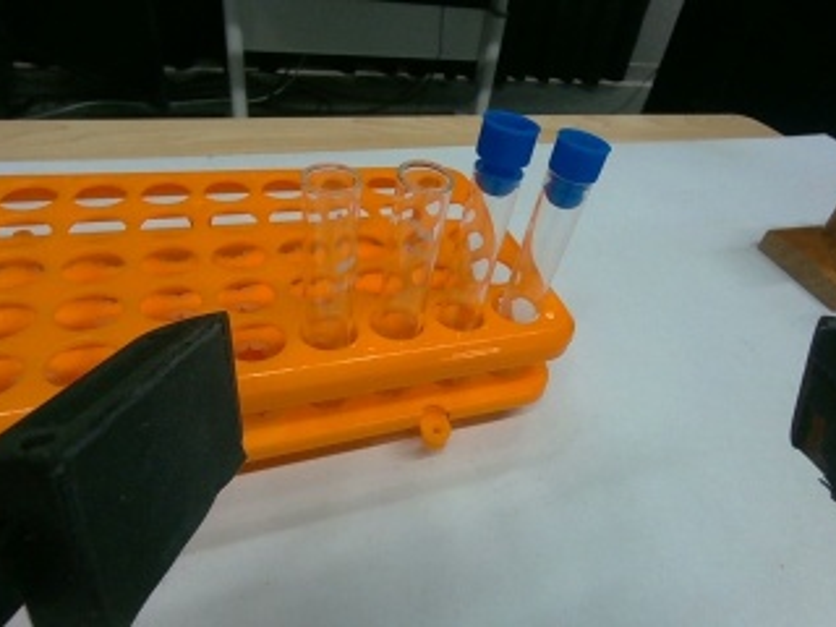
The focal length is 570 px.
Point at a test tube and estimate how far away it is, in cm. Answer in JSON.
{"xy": [578, 152], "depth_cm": 16.2}
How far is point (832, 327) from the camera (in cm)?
7.7
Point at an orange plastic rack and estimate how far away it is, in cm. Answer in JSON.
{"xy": [61, 262], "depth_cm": 18.4}
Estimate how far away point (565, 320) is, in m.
0.208
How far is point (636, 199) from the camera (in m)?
0.401
